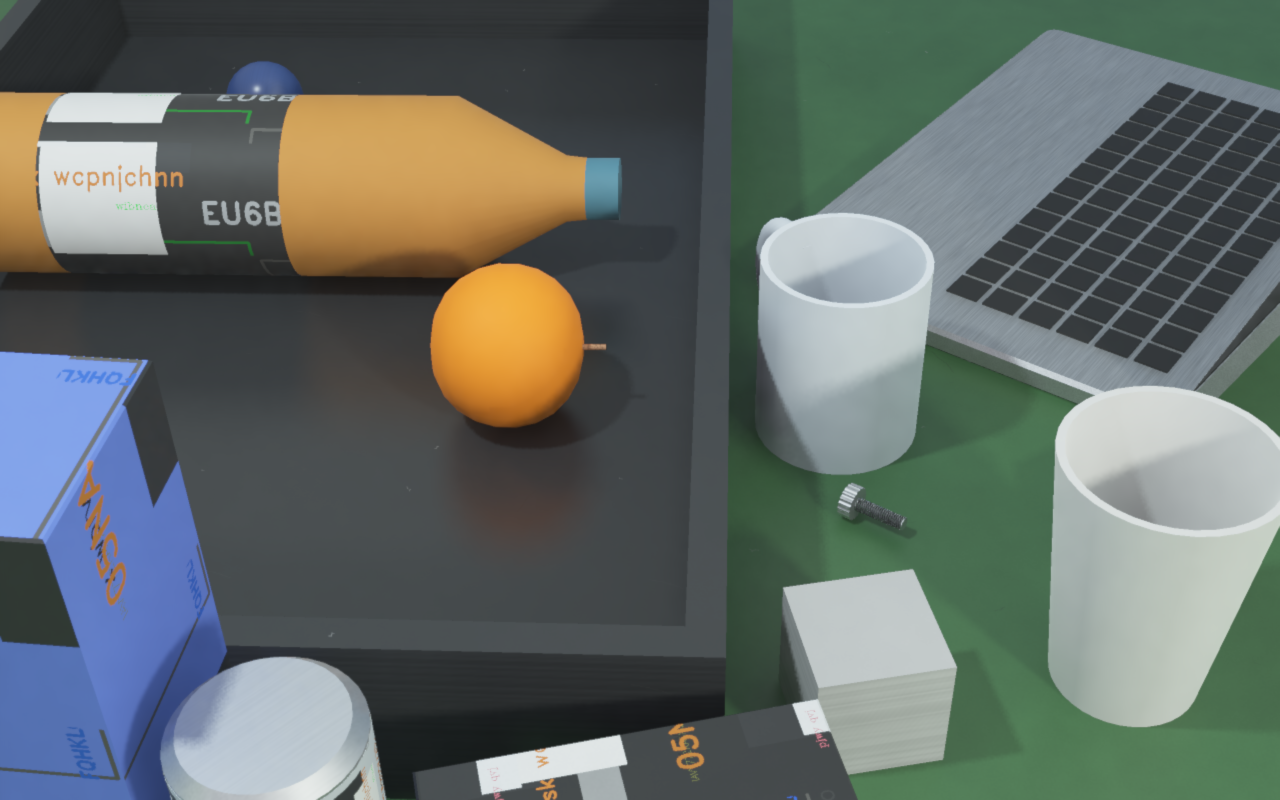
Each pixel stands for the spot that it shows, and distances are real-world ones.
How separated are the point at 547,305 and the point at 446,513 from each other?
0.315 feet

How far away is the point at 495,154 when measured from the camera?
0.756m

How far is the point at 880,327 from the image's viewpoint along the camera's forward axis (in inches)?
25.19

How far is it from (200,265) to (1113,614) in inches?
18.17

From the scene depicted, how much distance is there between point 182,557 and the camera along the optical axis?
452 mm

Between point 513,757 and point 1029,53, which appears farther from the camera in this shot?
point 1029,53

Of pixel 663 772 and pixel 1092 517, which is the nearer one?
pixel 663 772

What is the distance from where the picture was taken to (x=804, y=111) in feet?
3.083

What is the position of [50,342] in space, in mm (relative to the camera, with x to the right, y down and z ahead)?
(-281, -27, 767)

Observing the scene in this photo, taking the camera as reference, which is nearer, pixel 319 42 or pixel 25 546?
pixel 25 546

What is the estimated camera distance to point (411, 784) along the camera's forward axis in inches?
21.67

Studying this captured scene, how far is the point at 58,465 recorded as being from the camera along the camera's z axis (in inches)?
15.32

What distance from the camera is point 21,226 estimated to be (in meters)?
0.761

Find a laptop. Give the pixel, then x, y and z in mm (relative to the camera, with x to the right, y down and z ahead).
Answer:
(1095, 220), at (231, -91, 816)

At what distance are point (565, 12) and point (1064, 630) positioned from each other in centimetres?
57.7

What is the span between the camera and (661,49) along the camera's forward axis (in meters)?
1.000

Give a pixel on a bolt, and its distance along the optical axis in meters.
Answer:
[858,504], 0.657 meters

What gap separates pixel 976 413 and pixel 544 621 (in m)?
0.226

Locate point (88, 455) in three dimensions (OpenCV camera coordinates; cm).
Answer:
(-13.4, 1.4, 39.2)
